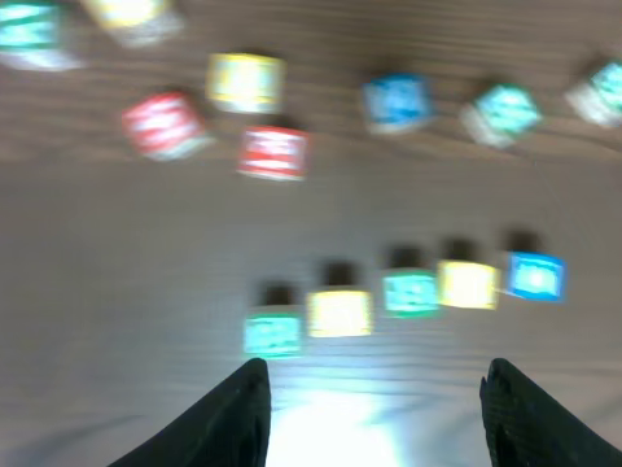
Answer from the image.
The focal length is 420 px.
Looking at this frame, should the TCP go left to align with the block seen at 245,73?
Yes

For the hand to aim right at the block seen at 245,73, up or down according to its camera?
up

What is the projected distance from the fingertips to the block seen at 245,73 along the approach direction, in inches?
8.5

